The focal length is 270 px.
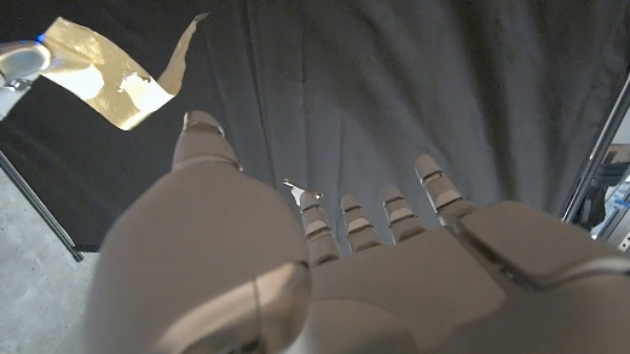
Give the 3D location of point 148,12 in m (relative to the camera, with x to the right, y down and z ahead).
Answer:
(-0.327, -0.298, 0.559)

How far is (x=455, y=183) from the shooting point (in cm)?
67.0

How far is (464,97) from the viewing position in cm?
57.8

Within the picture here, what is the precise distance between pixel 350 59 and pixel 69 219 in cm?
95.0

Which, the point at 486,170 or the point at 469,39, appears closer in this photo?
the point at 469,39

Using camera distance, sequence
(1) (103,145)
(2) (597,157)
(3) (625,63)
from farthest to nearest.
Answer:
(1) (103,145), (2) (597,157), (3) (625,63)

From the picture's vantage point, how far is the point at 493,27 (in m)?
0.517

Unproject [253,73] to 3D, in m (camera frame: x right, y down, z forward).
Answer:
(-0.132, -0.207, 0.597)

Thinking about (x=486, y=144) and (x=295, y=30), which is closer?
(x=295, y=30)

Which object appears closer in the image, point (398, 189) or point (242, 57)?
point (242, 57)

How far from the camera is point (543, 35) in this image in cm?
50.9

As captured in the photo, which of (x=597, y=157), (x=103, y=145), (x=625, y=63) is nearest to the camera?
(x=625, y=63)

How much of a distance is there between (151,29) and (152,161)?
30.0 centimetres

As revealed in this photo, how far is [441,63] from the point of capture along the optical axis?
0.556m

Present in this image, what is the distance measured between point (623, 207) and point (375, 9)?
1790 mm

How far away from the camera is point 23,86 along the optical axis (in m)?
0.206

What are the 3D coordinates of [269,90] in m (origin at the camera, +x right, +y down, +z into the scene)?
(-0.100, -0.178, 0.612)

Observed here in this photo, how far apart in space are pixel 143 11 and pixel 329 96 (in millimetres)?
397

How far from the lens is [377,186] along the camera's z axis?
0.700 meters

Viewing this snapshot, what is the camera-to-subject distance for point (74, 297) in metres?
1.070

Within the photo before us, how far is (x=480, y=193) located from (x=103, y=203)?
1.056 m

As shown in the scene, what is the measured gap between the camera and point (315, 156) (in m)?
0.681

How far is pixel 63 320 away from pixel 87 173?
636 mm
